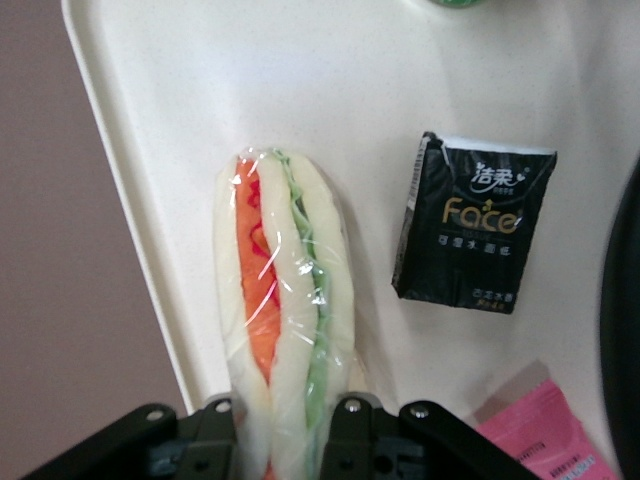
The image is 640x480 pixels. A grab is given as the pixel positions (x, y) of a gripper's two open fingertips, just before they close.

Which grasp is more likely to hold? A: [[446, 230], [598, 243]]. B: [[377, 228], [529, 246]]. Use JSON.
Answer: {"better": "B", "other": "finger_hits_object"}

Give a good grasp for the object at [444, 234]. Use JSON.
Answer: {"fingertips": [[434, 120], [442, 308]]}

